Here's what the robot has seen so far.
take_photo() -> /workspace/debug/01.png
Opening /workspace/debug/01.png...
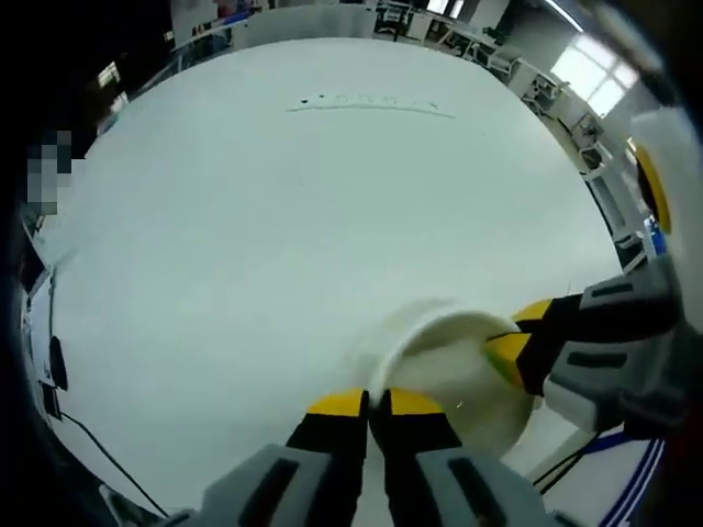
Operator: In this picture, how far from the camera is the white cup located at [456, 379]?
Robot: 13.0 centimetres
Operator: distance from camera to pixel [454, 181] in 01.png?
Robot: 27.6 centimetres
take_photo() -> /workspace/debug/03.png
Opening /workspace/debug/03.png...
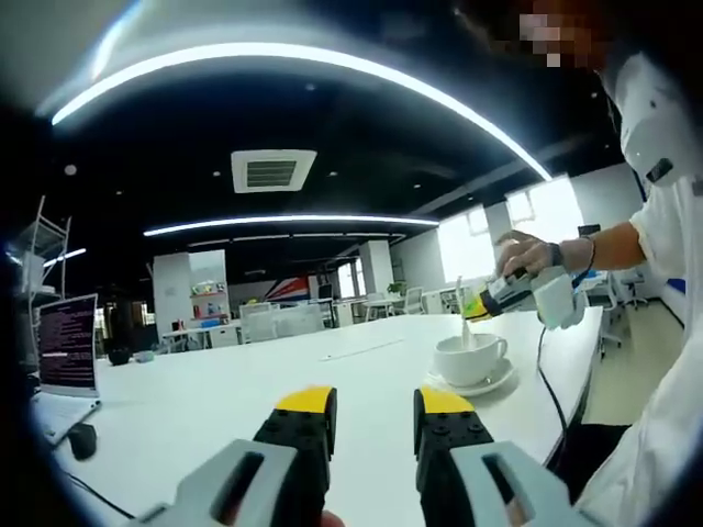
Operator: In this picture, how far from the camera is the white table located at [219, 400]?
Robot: 35.6 centimetres
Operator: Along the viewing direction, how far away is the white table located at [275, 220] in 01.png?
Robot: 22.3 centimetres
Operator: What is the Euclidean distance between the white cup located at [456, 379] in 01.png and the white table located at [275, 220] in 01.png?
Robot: 21.8 centimetres
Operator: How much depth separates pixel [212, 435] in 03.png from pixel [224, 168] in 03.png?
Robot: 200.8 centimetres
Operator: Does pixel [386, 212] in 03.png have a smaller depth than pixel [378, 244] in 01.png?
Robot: no
